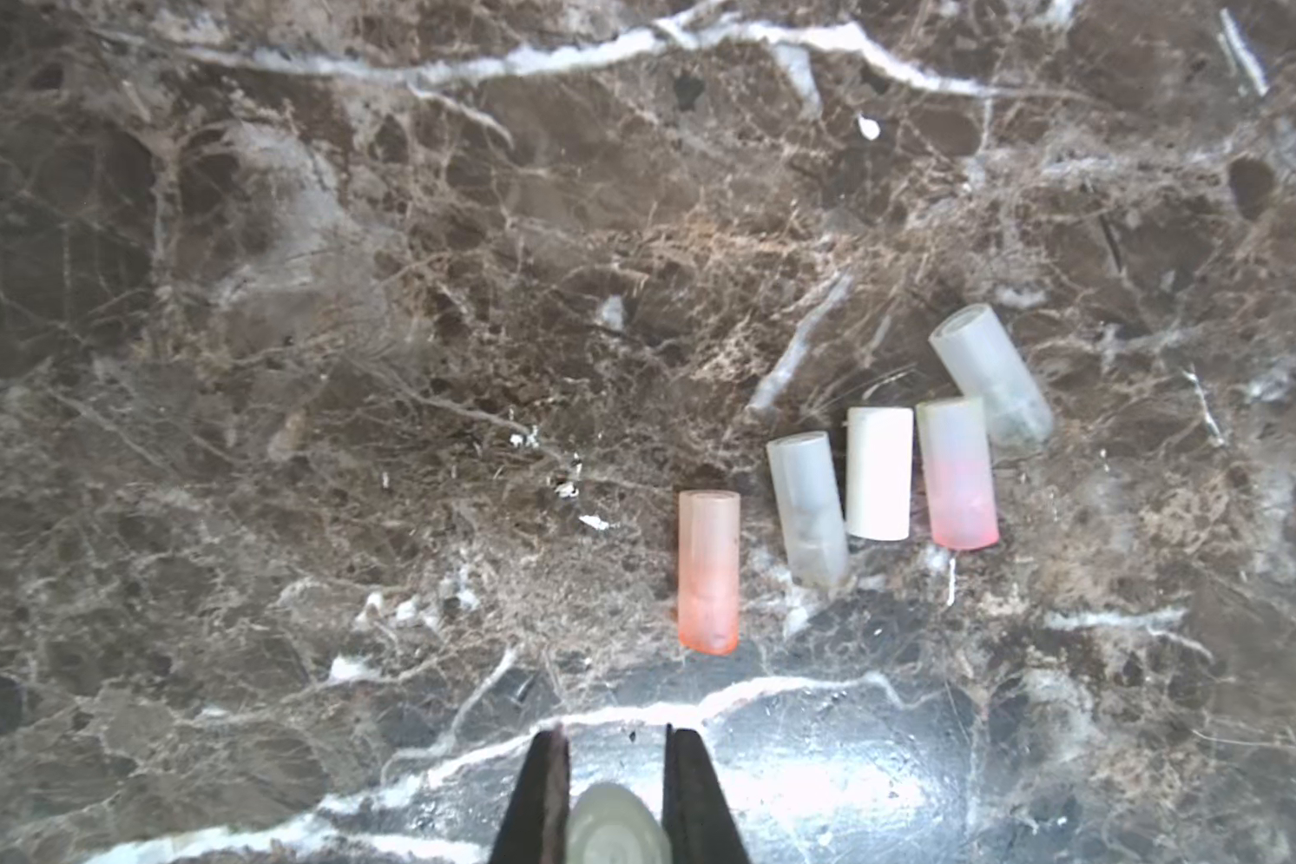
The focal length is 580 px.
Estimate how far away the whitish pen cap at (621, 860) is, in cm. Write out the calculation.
Actual size ≈ 1.2 cm
Endpoints: (566, 860), (671, 860)
Size in the image = 671 - 566 = 105 px
Depth = focal length * actual size / size in the image = 580 * 1.2 / 105 = 6.6 cm
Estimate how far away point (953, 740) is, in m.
0.168
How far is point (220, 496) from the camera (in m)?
0.138
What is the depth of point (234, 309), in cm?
13.6
